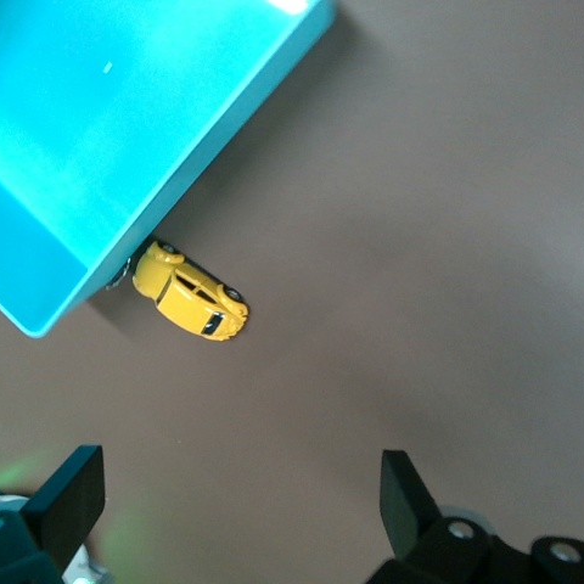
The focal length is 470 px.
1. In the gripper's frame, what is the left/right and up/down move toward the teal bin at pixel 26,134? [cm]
21 centimetres to the left, then 18 centimetres up
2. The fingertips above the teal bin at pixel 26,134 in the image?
No
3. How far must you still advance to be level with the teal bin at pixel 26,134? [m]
Around 0.26 metres
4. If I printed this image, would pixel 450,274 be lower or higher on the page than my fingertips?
Higher
